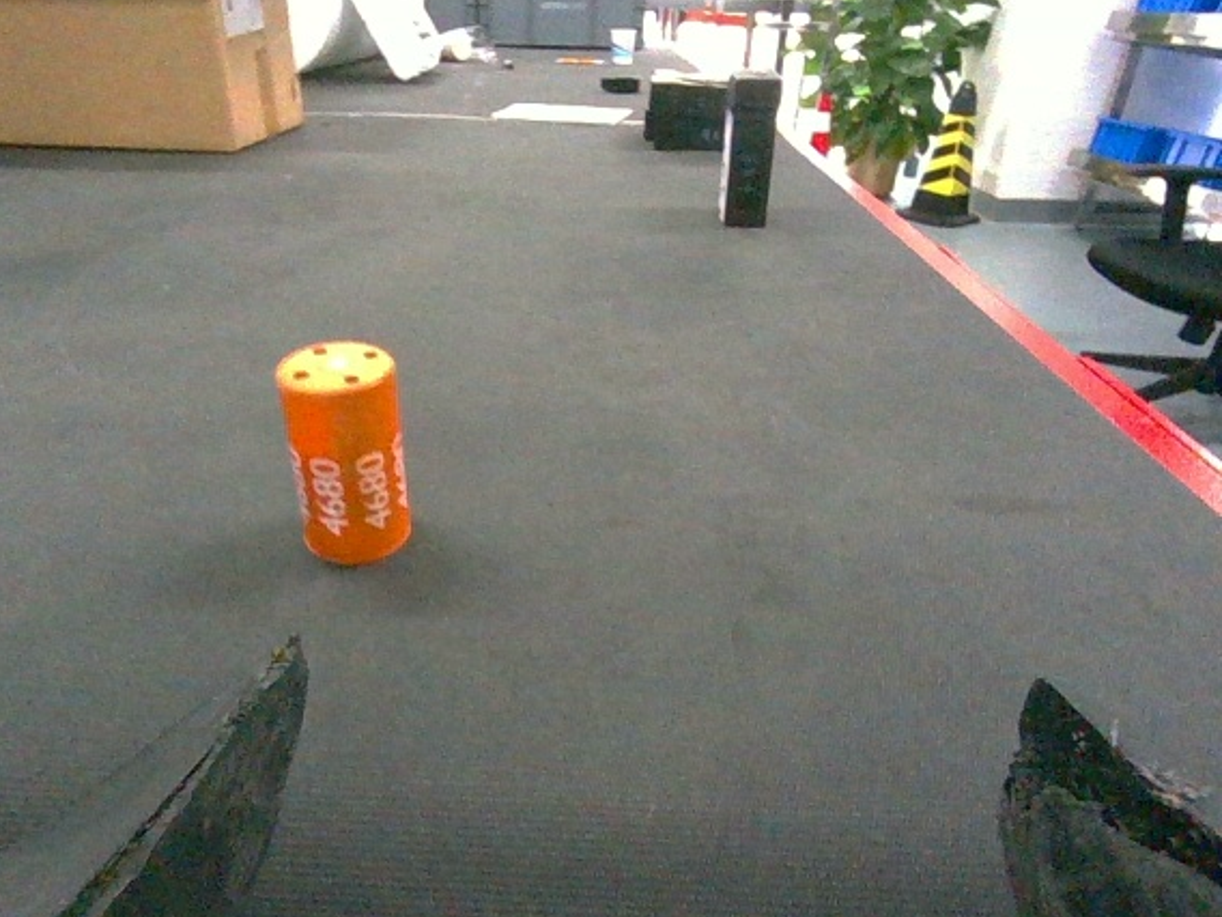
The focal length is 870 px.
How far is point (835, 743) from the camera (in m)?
0.29
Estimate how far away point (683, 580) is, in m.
0.35
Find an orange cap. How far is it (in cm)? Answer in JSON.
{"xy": [345, 455], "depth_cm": 33.0}
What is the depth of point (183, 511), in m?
0.39
